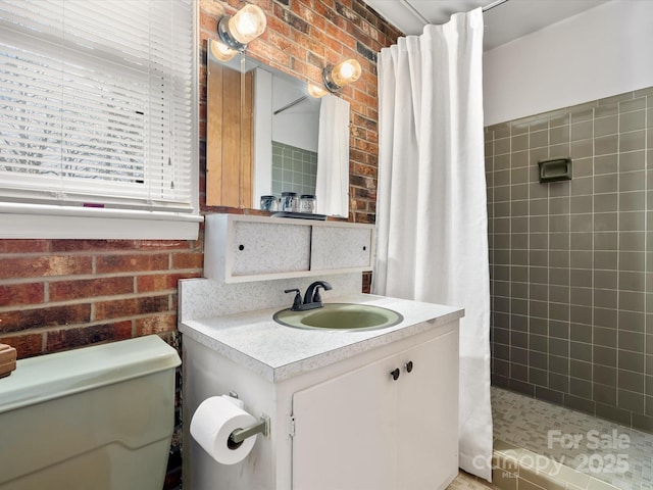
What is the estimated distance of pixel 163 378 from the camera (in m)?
0.93

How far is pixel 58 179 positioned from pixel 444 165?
1634 mm

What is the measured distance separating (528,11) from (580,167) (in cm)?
102

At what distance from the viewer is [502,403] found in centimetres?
220

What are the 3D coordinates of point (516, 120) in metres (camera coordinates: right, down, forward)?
(1.35, -0.88, 2.35)

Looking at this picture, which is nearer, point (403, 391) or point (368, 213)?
point (403, 391)

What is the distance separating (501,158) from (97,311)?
2586 millimetres

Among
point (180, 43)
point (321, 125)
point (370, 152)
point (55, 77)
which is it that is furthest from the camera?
point (370, 152)

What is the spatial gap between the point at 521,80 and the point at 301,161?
71.7 inches

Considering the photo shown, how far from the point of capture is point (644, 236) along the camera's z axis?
187 centimetres

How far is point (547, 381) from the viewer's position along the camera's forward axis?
222cm

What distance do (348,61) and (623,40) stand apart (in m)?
1.63

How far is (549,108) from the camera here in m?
2.21

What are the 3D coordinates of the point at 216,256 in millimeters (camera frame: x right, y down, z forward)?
(-398, 43, 1202)

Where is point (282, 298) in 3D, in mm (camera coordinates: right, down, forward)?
(-199, 241, 1486)

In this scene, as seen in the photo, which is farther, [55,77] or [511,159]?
[511,159]

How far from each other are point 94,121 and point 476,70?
5.41ft

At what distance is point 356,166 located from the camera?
1.98m

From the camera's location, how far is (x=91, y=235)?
1.02 metres

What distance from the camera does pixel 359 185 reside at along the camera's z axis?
2010mm

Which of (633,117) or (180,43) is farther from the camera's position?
(633,117)

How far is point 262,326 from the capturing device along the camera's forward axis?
116 centimetres

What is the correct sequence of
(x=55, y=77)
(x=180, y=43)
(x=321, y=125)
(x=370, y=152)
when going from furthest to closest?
(x=370, y=152) → (x=321, y=125) → (x=180, y=43) → (x=55, y=77)
